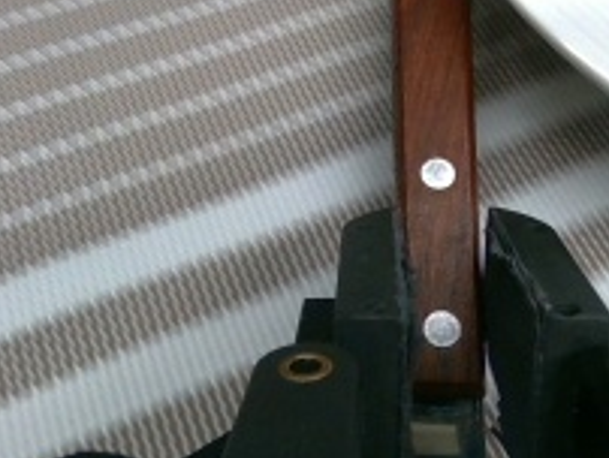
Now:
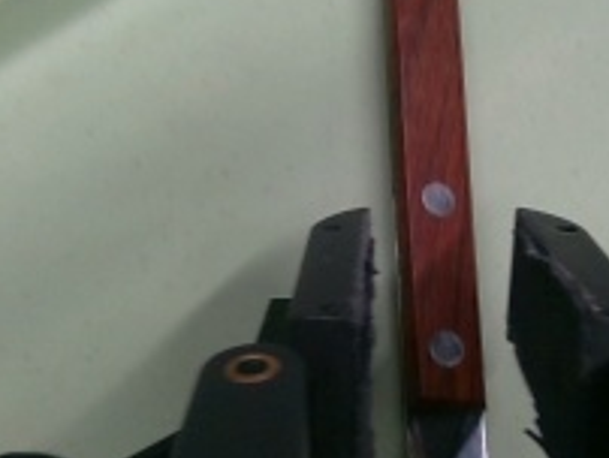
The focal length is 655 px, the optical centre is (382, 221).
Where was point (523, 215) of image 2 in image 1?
on the gripper
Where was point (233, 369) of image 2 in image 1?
on the gripper
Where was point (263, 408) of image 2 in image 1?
on the gripper
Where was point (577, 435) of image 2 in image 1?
on the gripper
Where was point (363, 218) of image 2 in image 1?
on the gripper
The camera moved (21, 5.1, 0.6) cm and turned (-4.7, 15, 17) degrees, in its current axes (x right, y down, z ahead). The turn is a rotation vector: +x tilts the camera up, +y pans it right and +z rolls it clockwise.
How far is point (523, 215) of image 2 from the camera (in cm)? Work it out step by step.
In image 1: it moves with the camera, so can't triangulate
Depth ≈ 9.5 cm
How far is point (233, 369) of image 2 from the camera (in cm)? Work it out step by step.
In image 1: it moves with the camera, so can't triangulate
Depth ≈ 6.8 cm
